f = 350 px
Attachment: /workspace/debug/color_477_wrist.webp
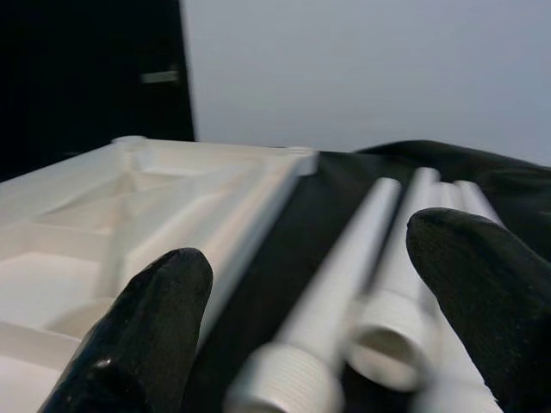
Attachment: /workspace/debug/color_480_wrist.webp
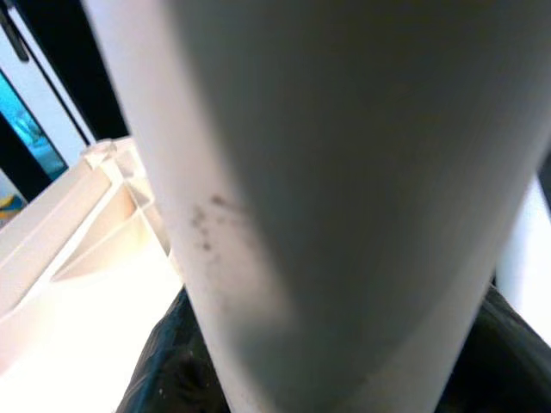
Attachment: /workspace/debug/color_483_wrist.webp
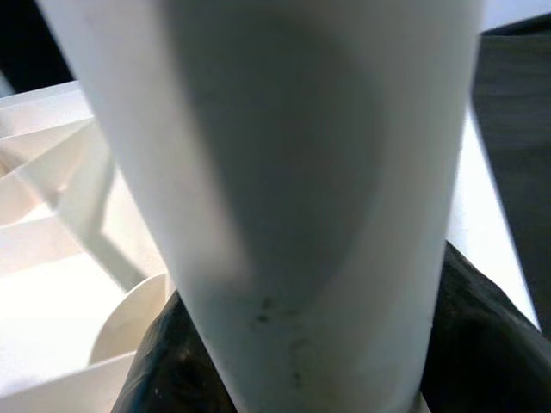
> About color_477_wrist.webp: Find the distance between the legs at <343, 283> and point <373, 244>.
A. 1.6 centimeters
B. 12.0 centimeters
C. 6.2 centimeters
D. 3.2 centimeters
C. 6.2 centimeters
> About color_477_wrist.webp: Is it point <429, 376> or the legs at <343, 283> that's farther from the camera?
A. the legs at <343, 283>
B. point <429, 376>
A. the legs at <343, 283>
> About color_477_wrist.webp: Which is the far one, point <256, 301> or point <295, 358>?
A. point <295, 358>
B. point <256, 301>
B. point <256, 301>
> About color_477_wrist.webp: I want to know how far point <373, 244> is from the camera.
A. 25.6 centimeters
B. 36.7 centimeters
A. 25.6 centimeters
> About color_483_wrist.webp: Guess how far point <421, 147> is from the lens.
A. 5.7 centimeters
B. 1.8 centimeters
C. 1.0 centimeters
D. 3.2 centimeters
A. 5.7 centimeters
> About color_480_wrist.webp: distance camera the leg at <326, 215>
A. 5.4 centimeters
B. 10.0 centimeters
A. 5.4 centimeters
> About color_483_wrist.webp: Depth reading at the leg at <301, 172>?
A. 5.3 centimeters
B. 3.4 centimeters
A. 5.3 centimeters
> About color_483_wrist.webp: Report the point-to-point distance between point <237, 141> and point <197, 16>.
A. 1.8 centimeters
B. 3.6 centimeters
A. 1.8 centimeters
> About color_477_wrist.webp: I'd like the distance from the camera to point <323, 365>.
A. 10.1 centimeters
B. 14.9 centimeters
B. 14.9 centimeters
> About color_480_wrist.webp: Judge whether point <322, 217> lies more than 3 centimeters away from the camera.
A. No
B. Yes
B. Yes
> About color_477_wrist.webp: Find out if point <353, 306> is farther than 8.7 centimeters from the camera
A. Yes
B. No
A. Yes
